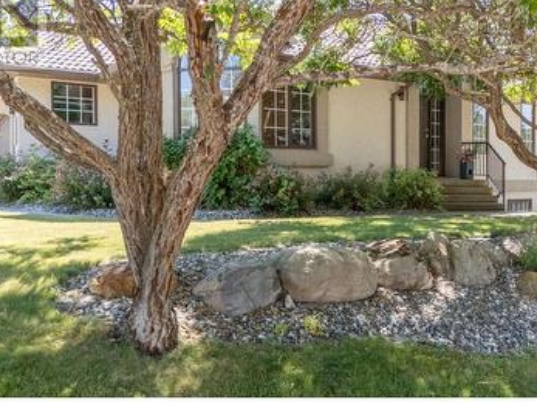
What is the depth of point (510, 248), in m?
6.66
